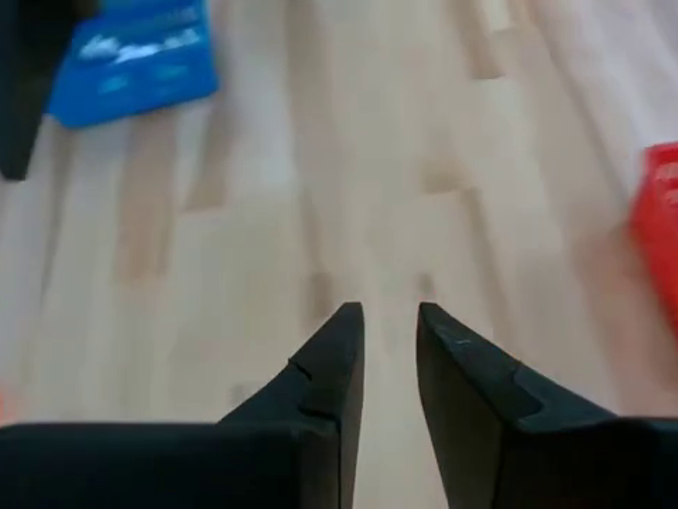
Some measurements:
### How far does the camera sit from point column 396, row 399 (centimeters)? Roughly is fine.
Roughly 26 cm from the viewpoint.

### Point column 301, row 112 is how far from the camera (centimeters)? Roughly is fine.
The depth is 37 cm.

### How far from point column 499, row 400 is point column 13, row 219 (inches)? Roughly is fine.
Estimated: 16 in.

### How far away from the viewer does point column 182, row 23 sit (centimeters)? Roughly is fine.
The camera is 41 cm from point column 182, row 23.

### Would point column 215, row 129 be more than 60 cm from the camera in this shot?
Nope

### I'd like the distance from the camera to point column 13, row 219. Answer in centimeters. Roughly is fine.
Looks like 36 cm.

